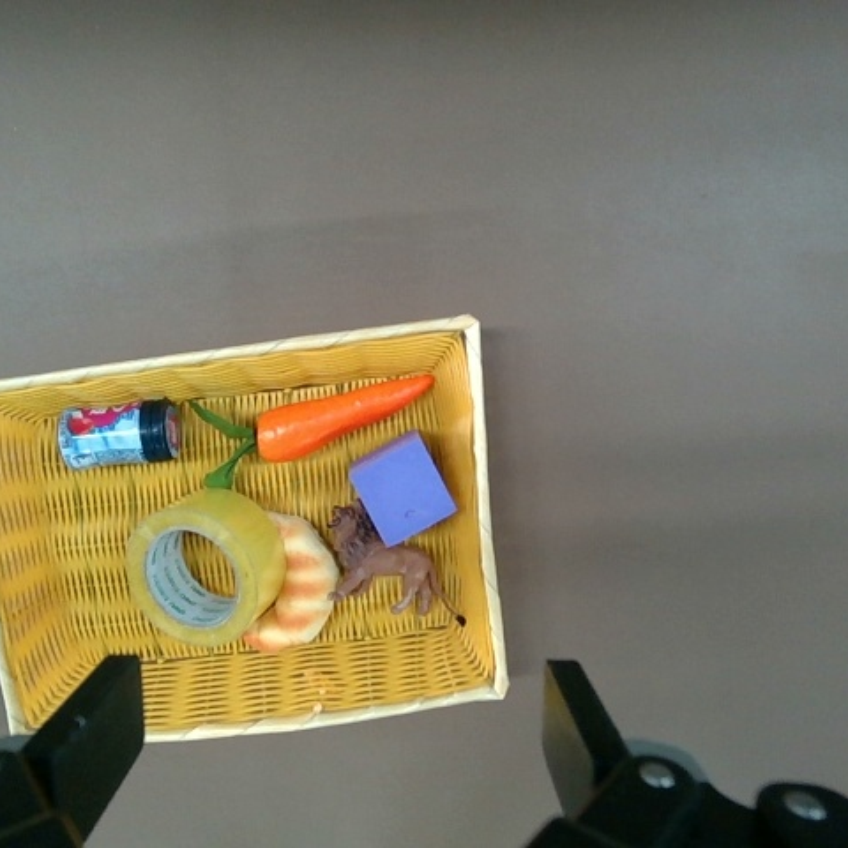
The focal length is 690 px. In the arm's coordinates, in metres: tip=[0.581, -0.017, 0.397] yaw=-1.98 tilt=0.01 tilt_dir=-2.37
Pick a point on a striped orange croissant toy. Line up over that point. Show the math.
Striped orange croissant toy: at (297, 585)
Going straight down, the gripper lands at: (372, 442)
Gap right in the picture: about -0.060 m
Gap up in the picture: about -0.108 m
Picture right, in the arm's axes = (cos(yaw), sin(yaw)) = (cos(-1.98), sin(-1.98)) = (-0.398, -0.917)
Picture up, in the arm's axes = (-sin(yaw), cos(yaw)) = (0.917, -0.398)
Move = gap right * picture right + gap up * picture up = -0.060 * (-0.398, -0.917) + (-0.108) * (0.917, -0.398) = (-0.075, 0.098) m
Goal = tip + move = (0.581, -0.017) + (-0.075, 0.098) = (0.506, 0.081) m
Length of the move = sqrt((-0.075)^2 + 0.098^2) = 0.123 m
Lined up to begin with (within 0.02 m)? 0.123 >= 0.02, so no
